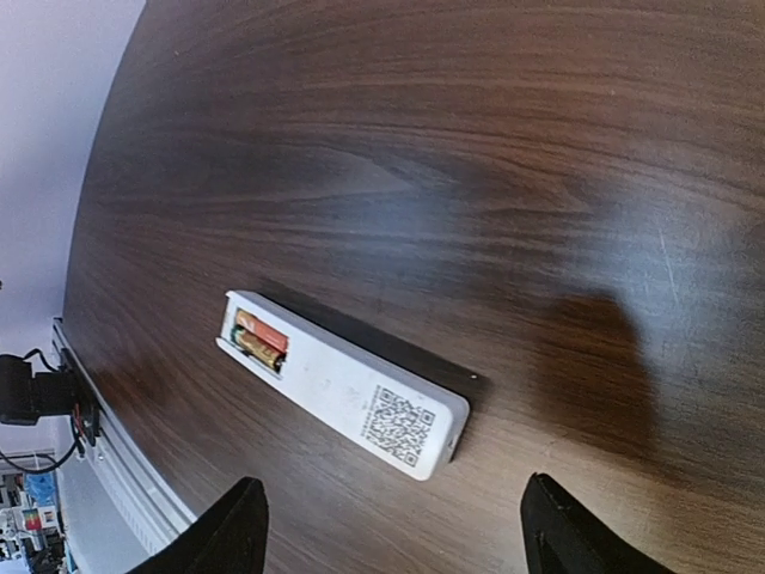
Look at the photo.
Is the gripper to the left of the battery @ (271, 358) in the image? Write 1 for yes and 0 for no. 0
Straight-line distance, gripper fingertips to the slim white rectangular remote control @ (391, 411) in mm? Number only. 65
How far away along the pointing direction is the battery @ (271, 358) from the gripper fingertips in mm? Number only. 104
